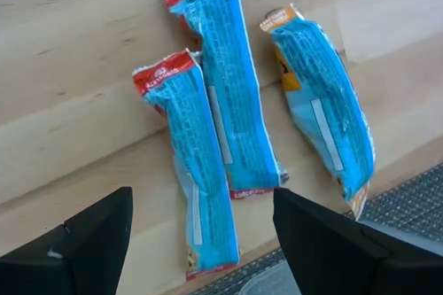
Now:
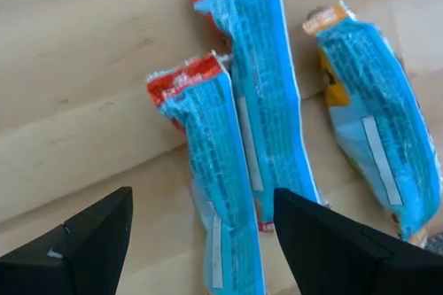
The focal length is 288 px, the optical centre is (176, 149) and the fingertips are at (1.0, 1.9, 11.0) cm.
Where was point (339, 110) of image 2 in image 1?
[293, 94]
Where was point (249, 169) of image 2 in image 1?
[220, 146]
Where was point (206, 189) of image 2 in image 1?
[185, 162]
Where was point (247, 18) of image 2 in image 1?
[213, 20]
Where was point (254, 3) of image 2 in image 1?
[219, 7]
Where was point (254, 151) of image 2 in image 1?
[224, 130]
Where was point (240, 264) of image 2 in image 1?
[216, 224]
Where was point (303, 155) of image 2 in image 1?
[264, 132]
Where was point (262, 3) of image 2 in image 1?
[225, 7]
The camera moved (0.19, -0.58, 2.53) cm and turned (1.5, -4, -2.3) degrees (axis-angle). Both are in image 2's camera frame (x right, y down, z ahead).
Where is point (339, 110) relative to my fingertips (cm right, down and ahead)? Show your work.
Same point in image 1: (293, 94)
Lens distortion: small, but the point shifts too little to triangulate reliably
Estimated depth ≈ 14.1 cm
Right of the camera ≈ 8.1 cm
Down from the camera ≈ -2.0 cm
From the fingertips = (right, down, depth) − fingertips = (8.1, -2.0, 14.1) − (1.0, 1.9, 11.0) = (7.1, -3.9, 3.1) cm
Would the fingertips close on that exact spot? no
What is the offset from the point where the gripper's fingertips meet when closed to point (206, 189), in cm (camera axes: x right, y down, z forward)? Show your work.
Same point in image 1: (185, 162)
Lens distortion: small
Corrected for the turn = (185, 162) rotated by (-1.5, 4, 2.3) degrees = (205, 170)
Disparity in y = 170 − 189 = -19 px
Pixels from centre = 170 − 149 = 21 px
Depth = (focal length × move down − pixels from centre × move ahead) / disparity = (288 × (-0.58) − 21 × 2.53) / (-19) = (-167.04 − 53.13) / (-19) = -220.17 / (-19) = 11.6 cm
Right of the camera = (x − centre x) × depth / focal length = (206 − 176) × 11.6 / 288 = 1.2 cm
Down from the camera = (y − centre y) × depth / focal length = (189 − 149) × 11.6 / 288 = 1.6 cm
From the fingertips = (right, down, depth) − fingertips = (1.2, 1.6, 11.6) − (1.0, 1.9, 11.0) = (0.2, -0.3, 0.6) cm
Would the fingertips close on that exact spot? maybe
